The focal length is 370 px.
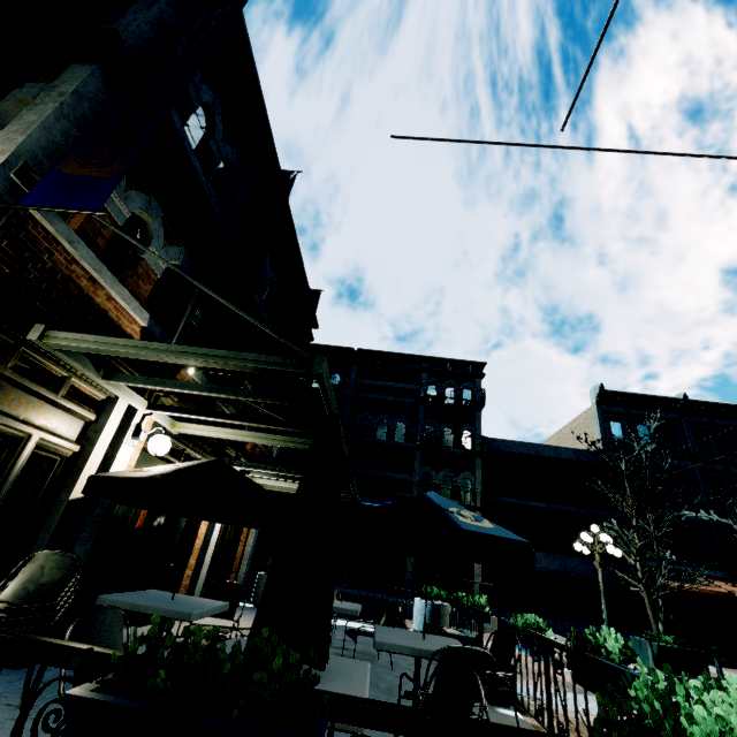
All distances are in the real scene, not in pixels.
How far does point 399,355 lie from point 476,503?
894cm

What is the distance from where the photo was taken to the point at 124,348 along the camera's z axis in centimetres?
368

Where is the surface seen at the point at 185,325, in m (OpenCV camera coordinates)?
(-3.14, -0.74, 6.34)

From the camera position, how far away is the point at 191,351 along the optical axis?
143 inches

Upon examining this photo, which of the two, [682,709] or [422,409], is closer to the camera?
[682,709]

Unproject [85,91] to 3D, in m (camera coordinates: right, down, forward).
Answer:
(-3.07, -3.01, 4.01)

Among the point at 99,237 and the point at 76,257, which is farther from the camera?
the point at 99,237

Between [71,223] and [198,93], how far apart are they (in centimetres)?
350

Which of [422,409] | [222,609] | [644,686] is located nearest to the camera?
[644,686]

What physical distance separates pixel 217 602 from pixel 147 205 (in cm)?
557

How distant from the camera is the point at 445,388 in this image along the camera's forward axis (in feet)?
67.4

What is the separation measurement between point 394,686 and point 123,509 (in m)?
4.94

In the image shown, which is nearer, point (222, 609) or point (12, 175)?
point (12, 175)

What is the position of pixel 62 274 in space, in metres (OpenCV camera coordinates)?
(-3.45, -1.06, 4.16)

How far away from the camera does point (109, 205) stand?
15.3 feet

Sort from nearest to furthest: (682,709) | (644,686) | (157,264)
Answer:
(682,709) < (644,686) < (157,264)

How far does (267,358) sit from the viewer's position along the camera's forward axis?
3574 mm

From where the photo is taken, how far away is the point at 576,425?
90.4 feet

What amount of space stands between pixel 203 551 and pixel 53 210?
24.1 ft

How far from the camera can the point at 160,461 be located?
21.9 ft

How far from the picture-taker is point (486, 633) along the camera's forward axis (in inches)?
517

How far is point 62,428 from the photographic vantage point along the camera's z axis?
15.1 ft

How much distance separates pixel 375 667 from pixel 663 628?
425 inches
